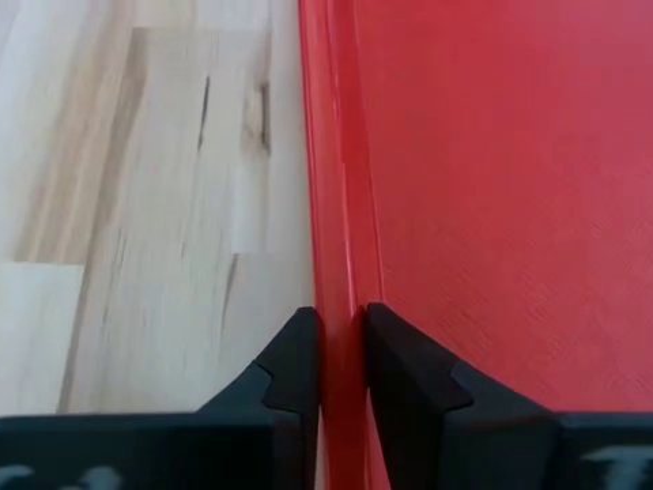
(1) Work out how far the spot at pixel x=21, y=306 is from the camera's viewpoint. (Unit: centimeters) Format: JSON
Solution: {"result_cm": 12.7}
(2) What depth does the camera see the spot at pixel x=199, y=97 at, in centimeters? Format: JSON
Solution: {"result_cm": 15.1}
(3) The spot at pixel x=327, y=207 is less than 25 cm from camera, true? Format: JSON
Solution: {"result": true}
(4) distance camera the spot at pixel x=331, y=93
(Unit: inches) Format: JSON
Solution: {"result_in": 5.5}
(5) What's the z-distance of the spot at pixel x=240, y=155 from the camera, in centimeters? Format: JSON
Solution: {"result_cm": 14.6}
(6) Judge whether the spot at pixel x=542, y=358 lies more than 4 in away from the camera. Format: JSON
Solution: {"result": true}
